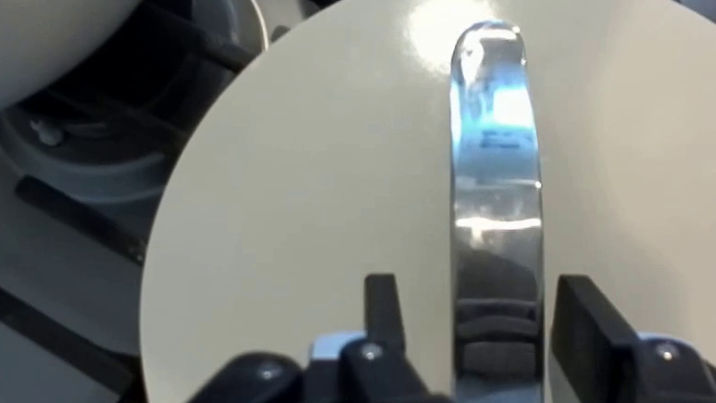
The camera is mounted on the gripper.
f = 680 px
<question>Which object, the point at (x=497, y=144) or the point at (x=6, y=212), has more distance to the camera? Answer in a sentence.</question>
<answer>The point at (x=6, y=212) sits farther back.</answer>
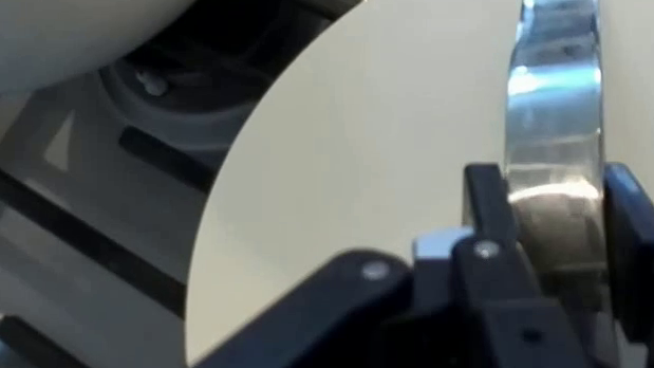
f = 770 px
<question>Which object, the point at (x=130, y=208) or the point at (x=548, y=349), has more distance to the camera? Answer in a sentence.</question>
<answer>The point at (x=130, y=208) sits farther back.</answer>
